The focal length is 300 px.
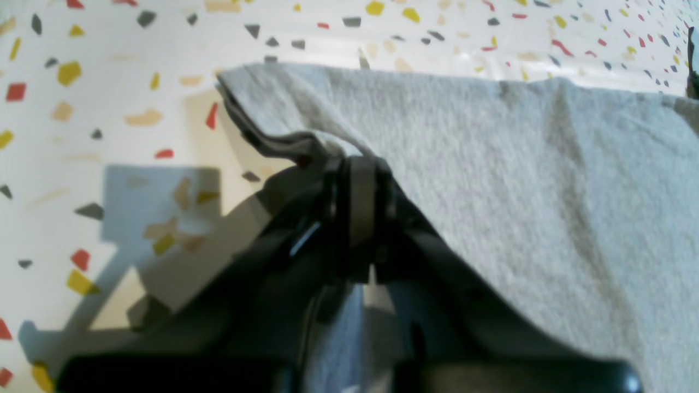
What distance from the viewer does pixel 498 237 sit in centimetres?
15.4

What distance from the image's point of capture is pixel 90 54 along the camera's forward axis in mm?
130

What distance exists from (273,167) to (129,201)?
0.058 metres

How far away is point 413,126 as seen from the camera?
16.0cm

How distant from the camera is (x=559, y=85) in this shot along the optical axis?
194 mm

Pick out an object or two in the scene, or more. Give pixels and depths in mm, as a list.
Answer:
- shirt (519, 164): 170 mm

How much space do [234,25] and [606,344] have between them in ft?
0.835

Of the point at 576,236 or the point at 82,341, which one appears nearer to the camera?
the point at 82,341

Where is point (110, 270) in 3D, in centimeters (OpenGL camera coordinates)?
(-9.2, -2.6, -11.0)

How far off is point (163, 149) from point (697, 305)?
12.06 inches

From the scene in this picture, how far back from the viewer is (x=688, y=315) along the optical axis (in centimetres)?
17.2

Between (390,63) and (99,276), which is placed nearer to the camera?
(99,276)

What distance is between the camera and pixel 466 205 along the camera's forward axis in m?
0.156

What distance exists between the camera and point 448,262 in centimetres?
7.2

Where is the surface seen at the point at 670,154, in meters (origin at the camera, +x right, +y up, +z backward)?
(0.225, 0.033, -0.208)

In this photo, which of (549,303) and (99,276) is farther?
(549,303)

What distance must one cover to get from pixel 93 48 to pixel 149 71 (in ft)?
0.085

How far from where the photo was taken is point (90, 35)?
13.2 centimetres
